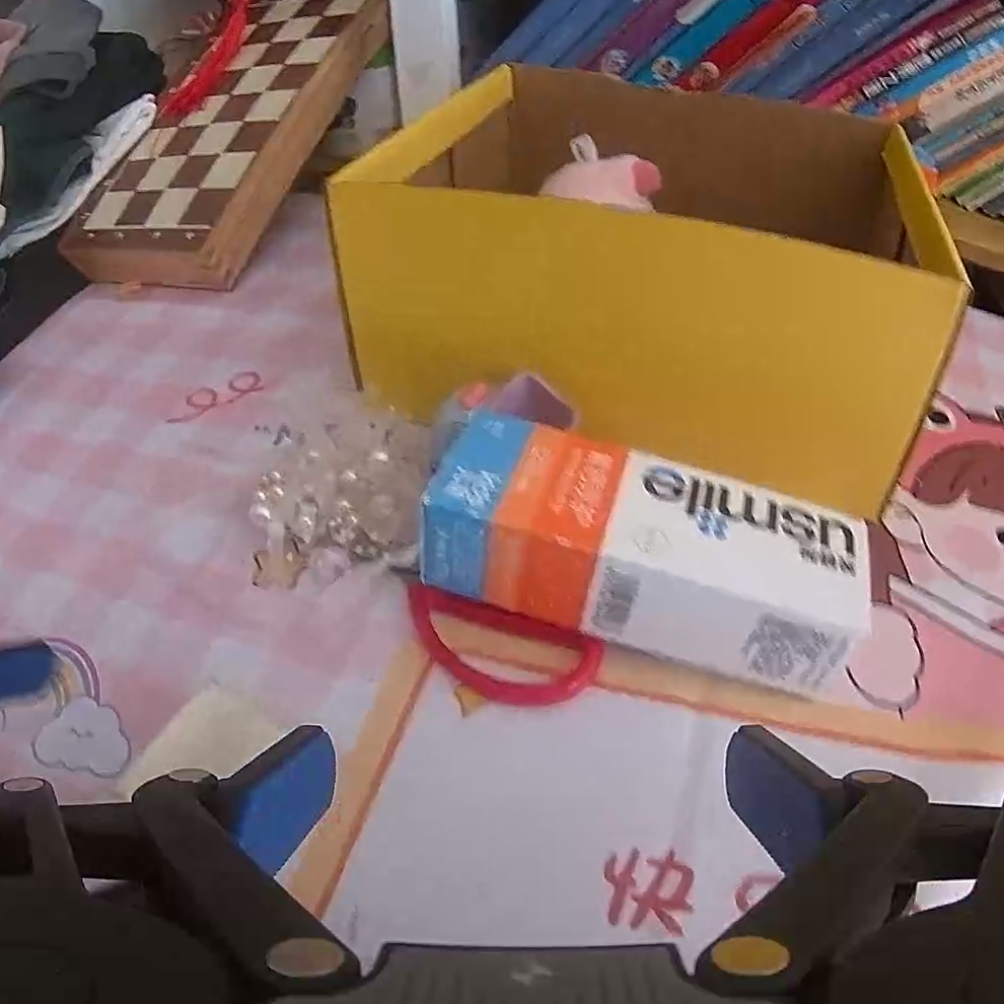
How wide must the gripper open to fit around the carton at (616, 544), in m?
0.064 m
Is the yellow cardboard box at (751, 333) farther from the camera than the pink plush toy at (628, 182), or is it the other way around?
the pink plush toy
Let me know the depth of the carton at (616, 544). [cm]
22.9 cm
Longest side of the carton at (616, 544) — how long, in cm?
14.5 cm
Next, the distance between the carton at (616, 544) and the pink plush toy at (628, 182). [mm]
232 mm
